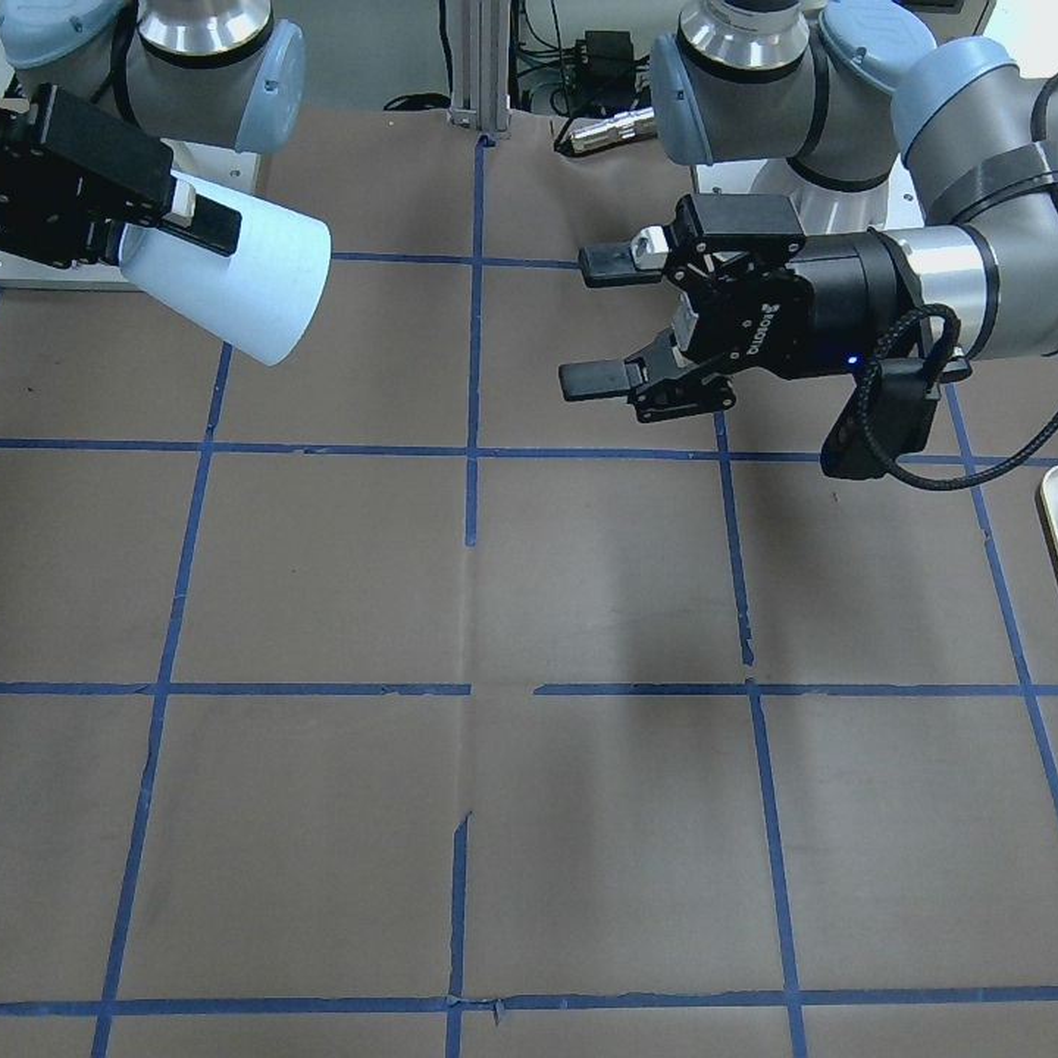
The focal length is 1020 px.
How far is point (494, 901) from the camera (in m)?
0.768
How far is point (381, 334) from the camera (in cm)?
103.6
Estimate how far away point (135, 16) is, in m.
0.866
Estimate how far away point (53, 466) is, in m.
0.941
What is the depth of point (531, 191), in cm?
114.8
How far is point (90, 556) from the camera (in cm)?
90.2
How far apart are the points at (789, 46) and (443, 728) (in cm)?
65.5
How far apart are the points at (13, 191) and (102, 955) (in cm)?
54.8
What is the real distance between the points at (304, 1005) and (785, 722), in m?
0.430
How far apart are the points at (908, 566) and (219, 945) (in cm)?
65.8
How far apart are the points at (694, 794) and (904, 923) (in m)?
0.181
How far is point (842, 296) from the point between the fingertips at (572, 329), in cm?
13.8
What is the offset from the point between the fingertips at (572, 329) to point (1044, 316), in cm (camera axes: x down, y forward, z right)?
-1.0, 1.3, 25.2
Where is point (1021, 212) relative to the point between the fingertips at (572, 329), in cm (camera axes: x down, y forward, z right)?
-6.8, 2.1, 24.4
